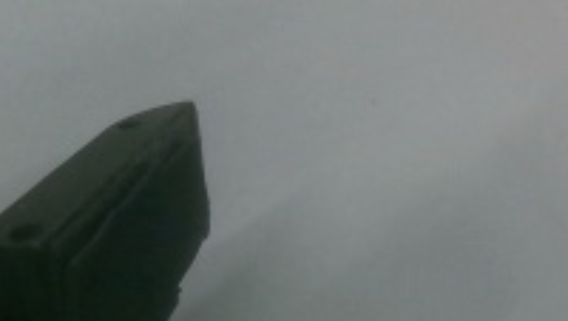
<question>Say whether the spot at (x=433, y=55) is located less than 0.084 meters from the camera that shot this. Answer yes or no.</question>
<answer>No</answer>
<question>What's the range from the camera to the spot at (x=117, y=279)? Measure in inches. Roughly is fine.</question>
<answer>Approx. 3 inches</answer>
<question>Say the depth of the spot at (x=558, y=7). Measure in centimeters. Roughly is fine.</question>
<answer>Approx. 15 centimeters</answer>
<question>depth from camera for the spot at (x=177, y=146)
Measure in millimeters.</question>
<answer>Approx. 87 millimeters</answer>
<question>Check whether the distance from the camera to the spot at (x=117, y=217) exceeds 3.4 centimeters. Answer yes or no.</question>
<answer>Yes</answer>
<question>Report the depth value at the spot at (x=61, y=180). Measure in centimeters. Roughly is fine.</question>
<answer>Approx. 8 centimeters</answer>
